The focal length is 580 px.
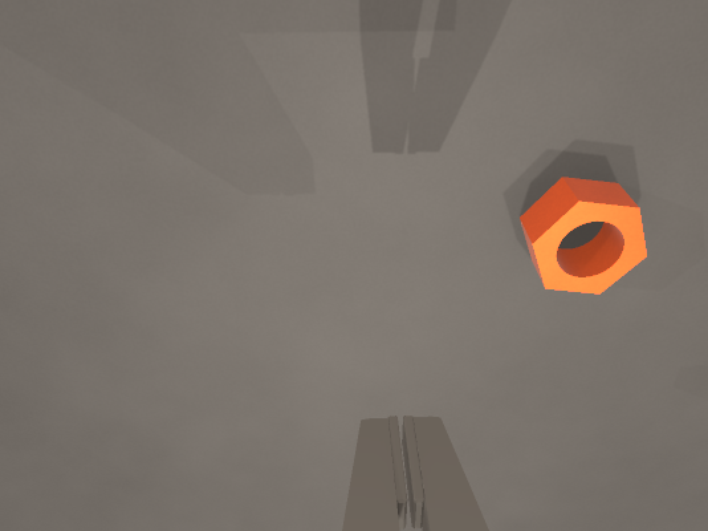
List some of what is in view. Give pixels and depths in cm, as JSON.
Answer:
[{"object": "nut", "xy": [593, 255], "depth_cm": 15.6}]

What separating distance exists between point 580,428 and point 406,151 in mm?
122

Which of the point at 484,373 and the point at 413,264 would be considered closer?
the point at 413,264

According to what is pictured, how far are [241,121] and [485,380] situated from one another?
4.40 inches

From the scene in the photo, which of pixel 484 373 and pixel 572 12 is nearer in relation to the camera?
pixel 572 12

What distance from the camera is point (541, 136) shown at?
0.470 feet

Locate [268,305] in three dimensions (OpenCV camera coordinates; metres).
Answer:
(-0.025, 0.012, 0.172)

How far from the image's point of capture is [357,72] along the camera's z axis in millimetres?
134

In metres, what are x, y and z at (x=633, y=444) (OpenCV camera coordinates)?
(0.100, 0.064, 0.207)

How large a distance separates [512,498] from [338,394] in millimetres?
88

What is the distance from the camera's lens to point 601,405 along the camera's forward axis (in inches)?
7.73

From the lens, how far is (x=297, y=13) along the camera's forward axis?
5.02 inches

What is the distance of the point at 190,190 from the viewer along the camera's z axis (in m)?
0.151

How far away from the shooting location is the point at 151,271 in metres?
0.165

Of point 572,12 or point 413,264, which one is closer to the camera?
point 572,12

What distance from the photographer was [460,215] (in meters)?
0.155

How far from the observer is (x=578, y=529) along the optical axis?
0.777 ft

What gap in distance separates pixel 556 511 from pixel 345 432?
96 mm
